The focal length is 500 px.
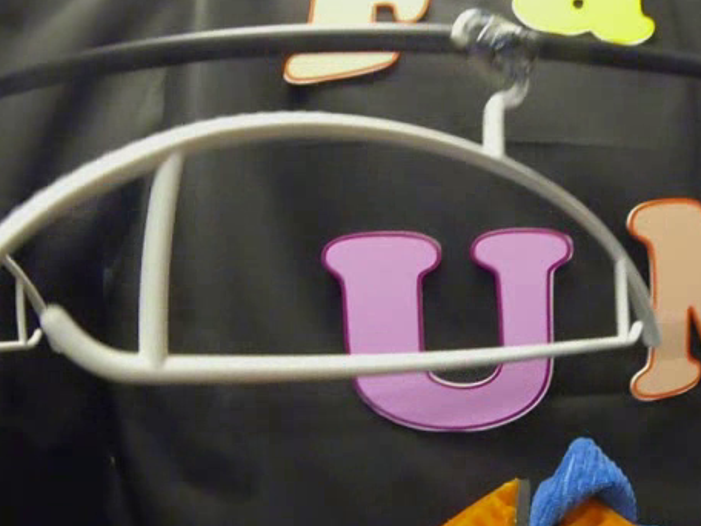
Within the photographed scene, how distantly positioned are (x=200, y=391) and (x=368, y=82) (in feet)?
1.675

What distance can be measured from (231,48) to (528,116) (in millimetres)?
476

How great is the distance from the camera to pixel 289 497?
1.938ft

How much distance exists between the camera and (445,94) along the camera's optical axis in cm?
61.1

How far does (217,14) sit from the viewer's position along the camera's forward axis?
2.310 ft

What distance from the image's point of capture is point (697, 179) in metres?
0.528

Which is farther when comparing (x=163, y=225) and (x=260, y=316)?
(x=260, y=316)

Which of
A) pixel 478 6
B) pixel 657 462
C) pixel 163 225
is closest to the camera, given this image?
pixel 163 225

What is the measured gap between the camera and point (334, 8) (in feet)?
2.151

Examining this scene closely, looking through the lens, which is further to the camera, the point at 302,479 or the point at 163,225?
the point at 302,479

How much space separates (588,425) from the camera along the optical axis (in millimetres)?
535

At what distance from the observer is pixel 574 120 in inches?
22.43

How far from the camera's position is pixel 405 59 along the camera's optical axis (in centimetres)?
62.5

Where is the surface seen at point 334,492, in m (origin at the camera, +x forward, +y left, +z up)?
(0.585, 0.046, -0.334)

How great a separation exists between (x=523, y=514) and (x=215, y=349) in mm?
574

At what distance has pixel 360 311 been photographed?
61.1cm

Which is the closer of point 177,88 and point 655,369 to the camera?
point 655,369

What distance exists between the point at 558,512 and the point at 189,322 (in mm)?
600

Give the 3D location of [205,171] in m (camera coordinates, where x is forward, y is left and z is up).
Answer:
(0.661, 0.211, 0.137)

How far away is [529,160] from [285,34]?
44.6 cm

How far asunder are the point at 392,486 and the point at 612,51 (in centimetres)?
59.0

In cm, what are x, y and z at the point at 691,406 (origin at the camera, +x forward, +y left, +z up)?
(50.7, -43.0, -22.8)

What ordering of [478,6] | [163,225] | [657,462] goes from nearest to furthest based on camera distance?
[163,225]
[657,462]
[478,6]
